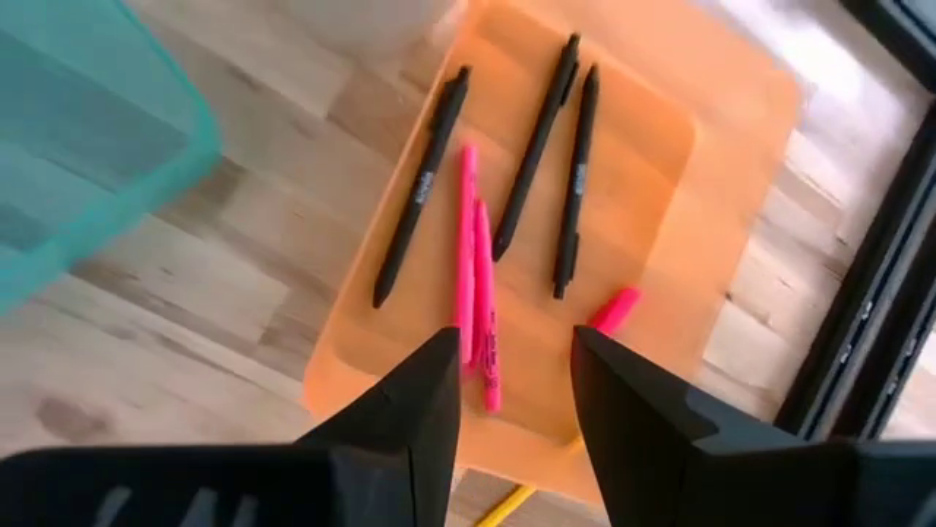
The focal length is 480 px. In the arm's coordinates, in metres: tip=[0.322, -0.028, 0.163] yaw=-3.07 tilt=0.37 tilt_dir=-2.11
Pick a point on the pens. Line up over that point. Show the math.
Pens: at (514, 210)
Spot straight below the gripper: (430, 277)
Gap right in the picture ≈ 0.051 m
Gap up in the picture ≈ 0.039 m
Picture right, in the arm's axes = (cos(yaw), sin(yaw)) = (cos(-3.07), sin(-3.07)) = (-0.997, -0.072)
Picture up, in the arm's axes = (-sin(yaw), cos(yaw)) = (0.072, -0.997)
Move = gap right × picture right + gap up × picture up = 0.051 × (-0.997, -0.072) + 0.039 × (0.072, -0.997) = (-0.048, -0.043) m
Target = tip + move = (0.322, -0.028) + (-0.048, -0.043) = (0.274, -0.071) m
Distance to move = √((-0.048)² + (-0.043)²) = 0.064 m
Lined up already (within 0.02 m)? 0.064 ≥ 0.02, so no
